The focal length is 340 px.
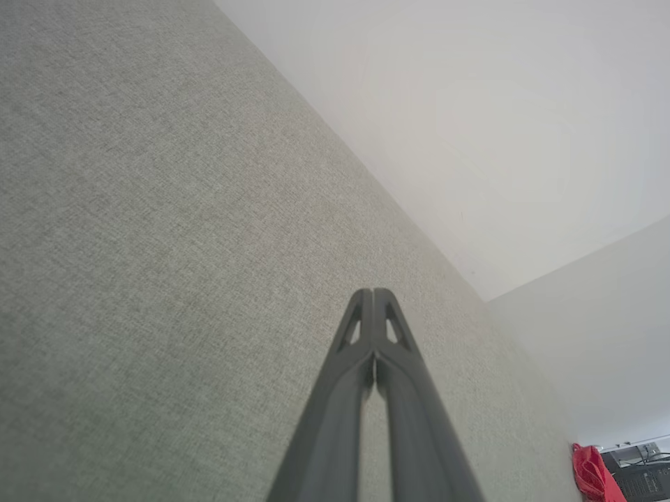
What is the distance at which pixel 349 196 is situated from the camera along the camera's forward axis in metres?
0.346

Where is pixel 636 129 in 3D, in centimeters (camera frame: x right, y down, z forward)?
(48.6, -19.8, 48.2)

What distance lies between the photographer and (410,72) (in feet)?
1.740

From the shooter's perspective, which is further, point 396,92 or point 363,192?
point 396,92

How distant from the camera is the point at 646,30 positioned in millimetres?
392

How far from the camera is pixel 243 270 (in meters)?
0.214

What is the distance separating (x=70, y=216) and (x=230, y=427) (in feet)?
0.402

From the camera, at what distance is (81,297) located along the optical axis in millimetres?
157

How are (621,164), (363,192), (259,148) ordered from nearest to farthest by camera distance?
(259,148)
(363,192)
(621,164)

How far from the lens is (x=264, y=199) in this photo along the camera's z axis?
255 millimetres

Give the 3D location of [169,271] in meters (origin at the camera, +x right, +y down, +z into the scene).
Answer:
(-0.083, 0.010, 0.186)

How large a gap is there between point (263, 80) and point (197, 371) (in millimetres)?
296

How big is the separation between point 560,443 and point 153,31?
0.669 m

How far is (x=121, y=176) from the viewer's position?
0.629 ft

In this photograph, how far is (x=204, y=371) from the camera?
175 mm

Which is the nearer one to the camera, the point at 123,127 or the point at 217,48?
the point at 123,127

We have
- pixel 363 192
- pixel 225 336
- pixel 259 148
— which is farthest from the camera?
pixel 363 192

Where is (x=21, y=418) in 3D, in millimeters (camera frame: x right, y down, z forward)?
(-111, 59, 131)

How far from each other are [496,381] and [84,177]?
41.7 cm

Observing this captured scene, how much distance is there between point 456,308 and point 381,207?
5.95 inches

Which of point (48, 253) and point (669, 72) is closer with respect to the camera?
point (48, 253)

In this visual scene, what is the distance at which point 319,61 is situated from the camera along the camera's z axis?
550mm

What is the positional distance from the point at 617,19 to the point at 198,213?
576 millimetres
